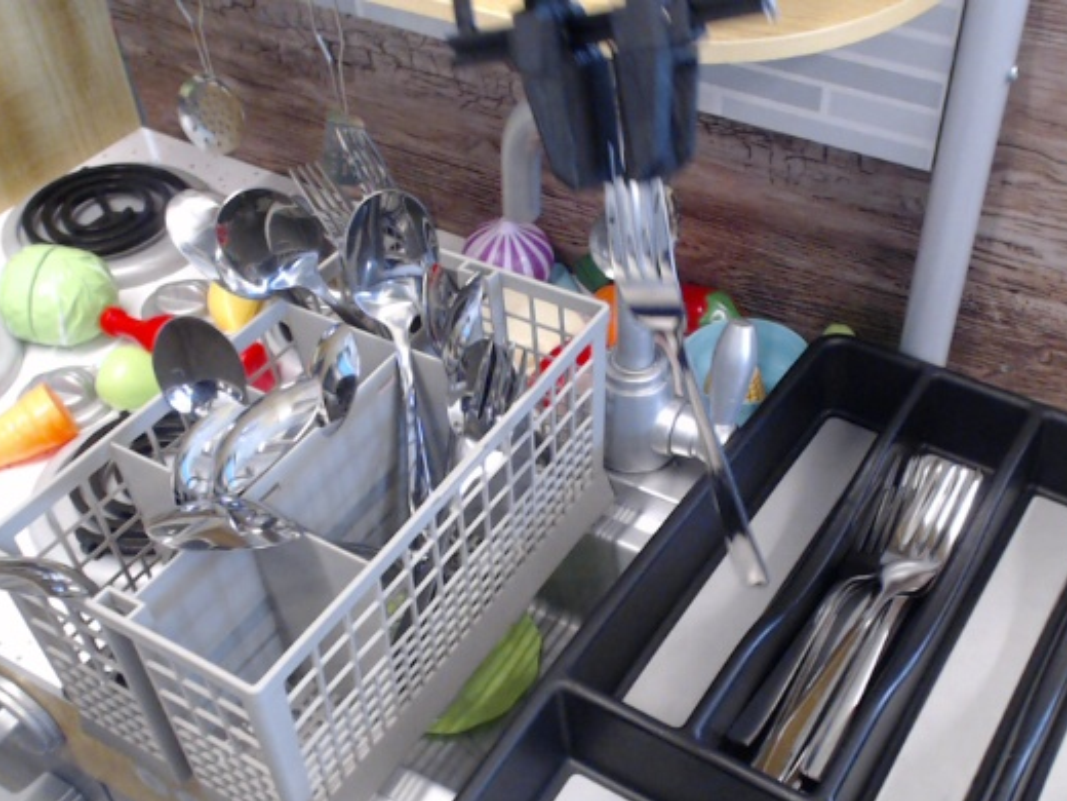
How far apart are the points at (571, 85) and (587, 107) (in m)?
0.011
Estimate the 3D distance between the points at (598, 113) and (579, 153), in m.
0.018
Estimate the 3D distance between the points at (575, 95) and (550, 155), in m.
0.019
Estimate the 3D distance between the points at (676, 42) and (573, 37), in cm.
3.2
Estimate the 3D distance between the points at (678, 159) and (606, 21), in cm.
4.4
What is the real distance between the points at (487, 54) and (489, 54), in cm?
0.1
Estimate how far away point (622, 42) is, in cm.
34.5
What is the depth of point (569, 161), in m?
0.365
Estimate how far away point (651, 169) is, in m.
0.356
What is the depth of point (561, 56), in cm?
35.6
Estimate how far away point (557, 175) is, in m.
0.368
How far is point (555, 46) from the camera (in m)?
0.353
